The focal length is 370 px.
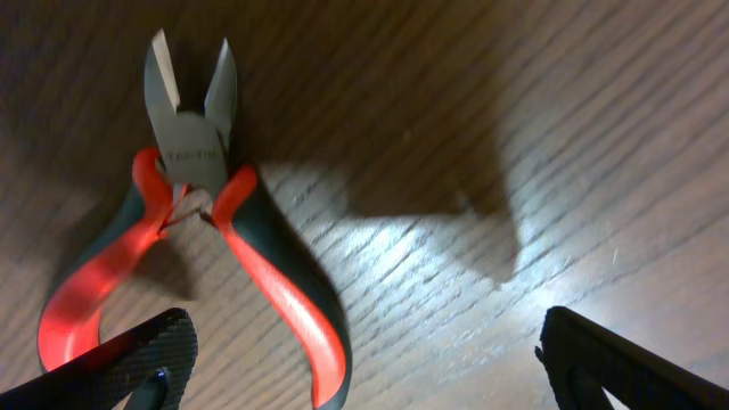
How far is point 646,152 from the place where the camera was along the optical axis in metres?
0.090

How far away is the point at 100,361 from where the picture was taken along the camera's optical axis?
65 millimetres

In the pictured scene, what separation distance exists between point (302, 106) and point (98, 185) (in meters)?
0.054

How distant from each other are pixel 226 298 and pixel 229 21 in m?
0.073

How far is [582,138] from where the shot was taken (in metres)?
0.087

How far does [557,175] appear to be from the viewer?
3.61 inches

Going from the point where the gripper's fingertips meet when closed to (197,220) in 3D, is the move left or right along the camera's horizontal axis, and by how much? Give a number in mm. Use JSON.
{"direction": "left", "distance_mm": 41}

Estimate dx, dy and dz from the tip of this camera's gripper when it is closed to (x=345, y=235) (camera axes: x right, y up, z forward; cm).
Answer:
(-0.4, 2.6, 0.3)

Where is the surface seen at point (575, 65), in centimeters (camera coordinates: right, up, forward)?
(4.7, 3.0, 8.0)

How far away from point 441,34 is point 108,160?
80 millimetres

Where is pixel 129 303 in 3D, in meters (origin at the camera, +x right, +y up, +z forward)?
(-0.067, -0.029, 0.105)

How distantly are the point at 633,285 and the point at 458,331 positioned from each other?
54mm

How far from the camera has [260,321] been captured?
110 mm

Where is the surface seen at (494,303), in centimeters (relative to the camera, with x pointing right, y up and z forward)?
(4.0, -3.0, 11.0)

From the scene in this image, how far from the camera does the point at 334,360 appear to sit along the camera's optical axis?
0.335ft

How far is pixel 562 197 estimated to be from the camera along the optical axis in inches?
3.72

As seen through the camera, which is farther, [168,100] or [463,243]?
[463,243]

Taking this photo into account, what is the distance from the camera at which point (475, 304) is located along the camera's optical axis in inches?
4.33

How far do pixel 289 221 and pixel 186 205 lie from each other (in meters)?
0.026

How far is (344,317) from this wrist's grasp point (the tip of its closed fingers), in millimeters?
17

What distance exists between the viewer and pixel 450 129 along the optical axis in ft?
0.280

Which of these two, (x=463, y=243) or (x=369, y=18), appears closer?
(x=369, y=18)

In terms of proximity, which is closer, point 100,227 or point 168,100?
point 168,100

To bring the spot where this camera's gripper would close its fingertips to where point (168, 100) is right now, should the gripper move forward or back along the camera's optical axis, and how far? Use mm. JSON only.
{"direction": "back", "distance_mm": 23}

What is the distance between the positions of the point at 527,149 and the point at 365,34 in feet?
0.153
